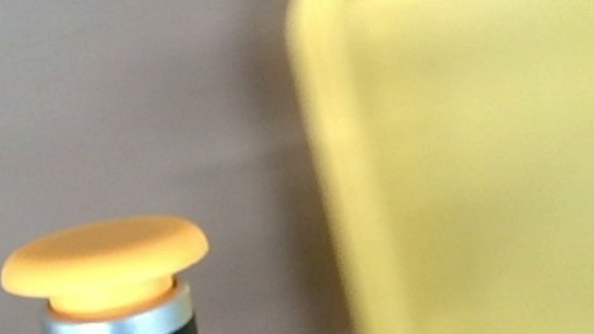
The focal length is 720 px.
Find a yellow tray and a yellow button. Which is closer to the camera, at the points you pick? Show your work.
Yellow tray: pixel (539, 58), depth ≈ 28.3 cm
Yellow button: pixel (109, 270), depth ≈ 12.9 cm
Comparison: 12.9 < 28.3
Closer to the camera: yellow button
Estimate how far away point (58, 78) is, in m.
0.271
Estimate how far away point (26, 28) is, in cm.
26.6
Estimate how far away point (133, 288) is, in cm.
13.5
